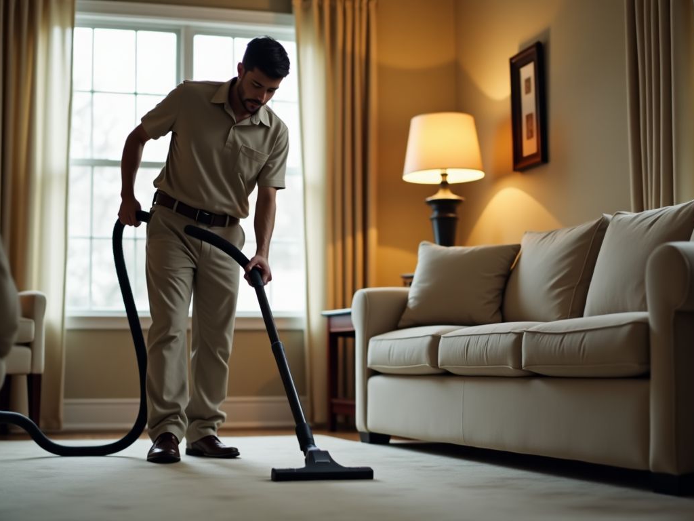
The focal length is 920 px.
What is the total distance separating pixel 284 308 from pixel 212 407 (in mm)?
2299

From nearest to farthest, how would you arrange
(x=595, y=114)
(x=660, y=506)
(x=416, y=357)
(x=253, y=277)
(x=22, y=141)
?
(x=660, y=506), (x=253, y=277), (x=416, y=357), (x=595, y=114), (x=22, y=141)

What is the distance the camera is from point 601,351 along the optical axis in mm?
2467

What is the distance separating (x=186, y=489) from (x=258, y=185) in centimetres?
131

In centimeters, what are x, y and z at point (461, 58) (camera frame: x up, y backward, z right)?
(126, -579, 71)

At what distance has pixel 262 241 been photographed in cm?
326

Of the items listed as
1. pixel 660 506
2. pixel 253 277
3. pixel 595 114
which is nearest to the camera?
pixel 660 506

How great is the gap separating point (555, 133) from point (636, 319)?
2359 mm

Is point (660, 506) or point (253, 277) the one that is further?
point (253, 277)

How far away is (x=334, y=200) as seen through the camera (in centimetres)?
544

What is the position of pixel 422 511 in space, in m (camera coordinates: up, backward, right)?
(-0.55, -2.03, 0.17)

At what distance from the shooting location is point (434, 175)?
16.8ft

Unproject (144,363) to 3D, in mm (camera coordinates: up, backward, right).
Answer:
(-359, -3223, -710)

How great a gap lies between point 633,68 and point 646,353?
178 cm

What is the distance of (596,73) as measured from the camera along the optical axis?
426 cm

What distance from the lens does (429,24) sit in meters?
5.86

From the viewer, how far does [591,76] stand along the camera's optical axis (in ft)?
14.1

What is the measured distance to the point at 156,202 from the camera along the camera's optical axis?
3.22 metres

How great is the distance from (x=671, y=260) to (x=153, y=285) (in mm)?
1706

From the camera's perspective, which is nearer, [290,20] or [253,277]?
[253,277]

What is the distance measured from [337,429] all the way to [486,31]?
2438 millimetres

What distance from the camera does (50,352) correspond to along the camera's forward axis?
5.00 metres

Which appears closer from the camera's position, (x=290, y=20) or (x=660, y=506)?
(x=660, y=506)
